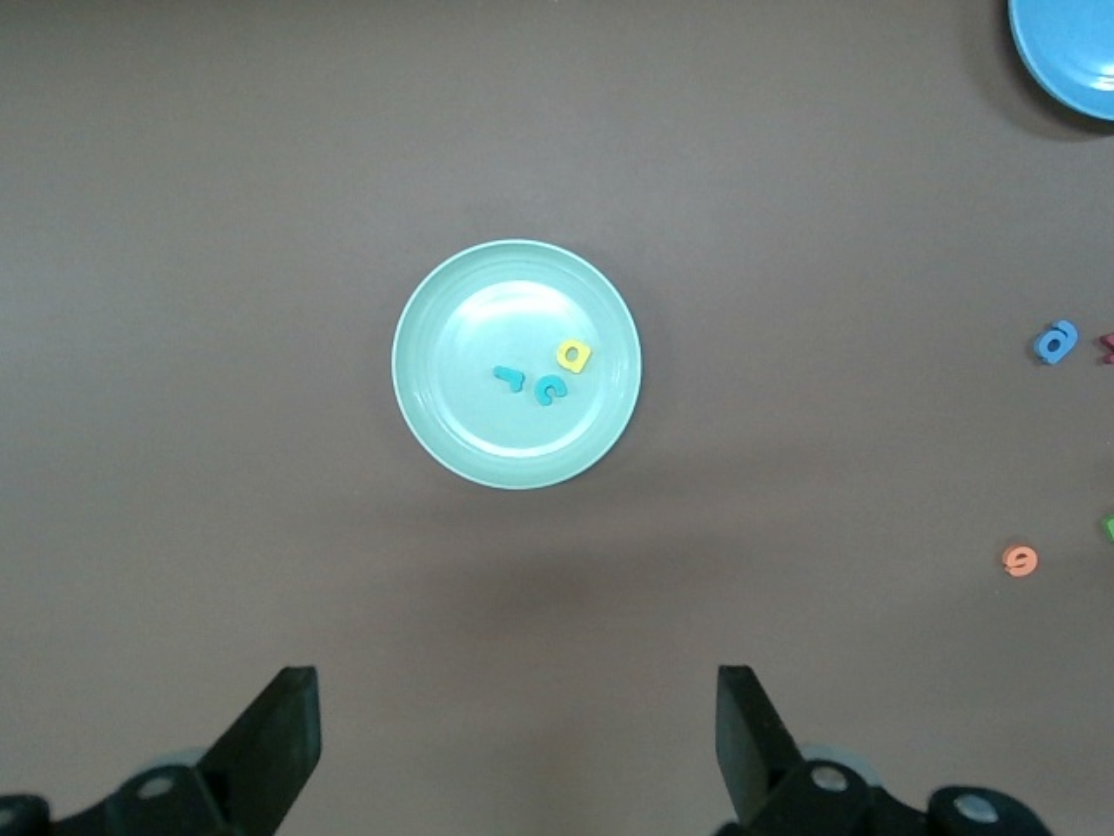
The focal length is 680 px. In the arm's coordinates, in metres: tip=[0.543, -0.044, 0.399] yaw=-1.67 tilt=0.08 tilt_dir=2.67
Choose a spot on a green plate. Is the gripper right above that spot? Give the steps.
Green plate: pixel (500, 408)
Going straight down, the gripper lands at: (564, 421)
Gap right in the picture ~ -0.052 m
Gap up in the picture ~ 0.012 m
Picture right, in the arm's axes = (cos(yaw), sin(yaw)) = (cos(-1.67), sin(-1.67)) = (-0.099, -0.995)
Picture up, in the arm's axes = (-sin(yaw), cos(yaw)) = (0.995, -0.099)
Move = gap right * picture right + gap up * picture up = -0.052 * (-0.099, -0.995) + 0.012 * (0.995, -0.099) = (0.017, 0.051) m
New position = tip + move = (0.543, -0.044) + (0.017, 0.051) = (0.560, 0.007) m
Distance to move = sqrt(0.017**2 + 0.051**2) = 0.054 m
Lined up (within 0.02 m)? 0.054 >= 0.02, so no
